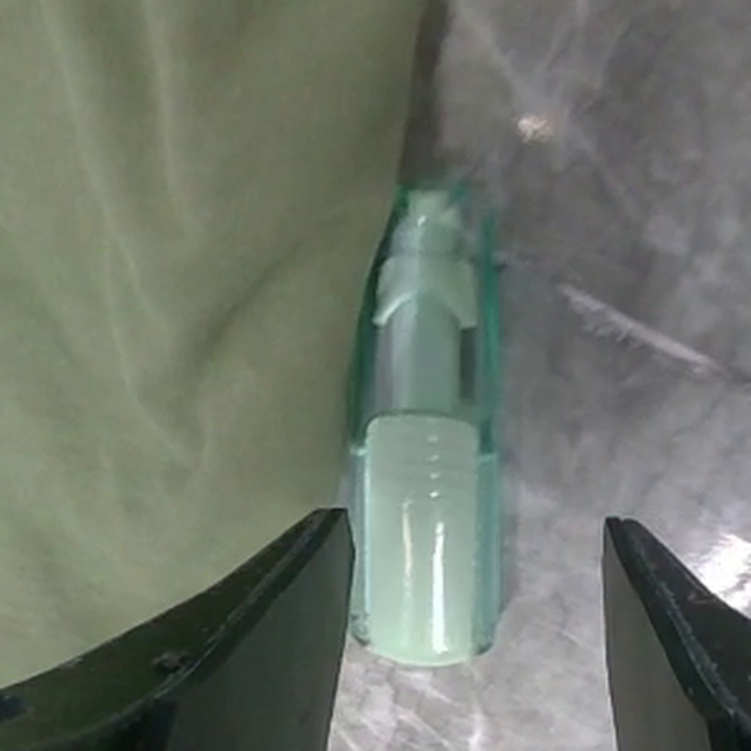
- The translucent green highlighter at 426,461 width (centimeters)?
- ~2.5 cm.
- Guess the length of the translucent green highlighter at 426,461. Give it in centimeters.
- ~7.9 cm.
- depth from camera for the translucent green highlighter at 426,461
Give it in centimeters.
- ~15.7 cm.
